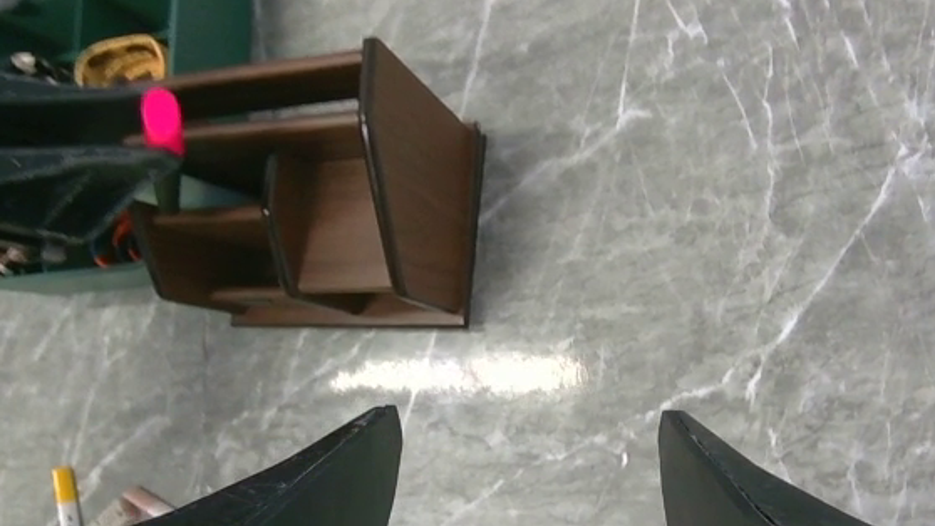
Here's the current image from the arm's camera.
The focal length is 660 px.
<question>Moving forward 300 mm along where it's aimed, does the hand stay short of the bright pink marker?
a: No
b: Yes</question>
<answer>a</answer>
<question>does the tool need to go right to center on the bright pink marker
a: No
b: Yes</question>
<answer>a</answer>
